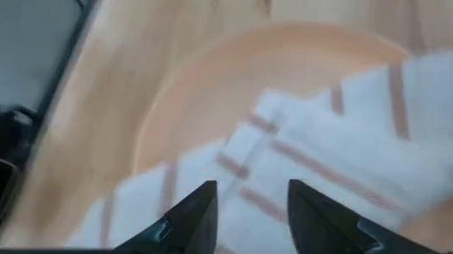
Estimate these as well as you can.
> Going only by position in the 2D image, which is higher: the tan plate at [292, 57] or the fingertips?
The tan plate at [292, 57]
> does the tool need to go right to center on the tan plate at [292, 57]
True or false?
True
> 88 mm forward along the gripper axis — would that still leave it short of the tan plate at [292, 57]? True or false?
True
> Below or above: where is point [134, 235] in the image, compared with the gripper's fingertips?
Below
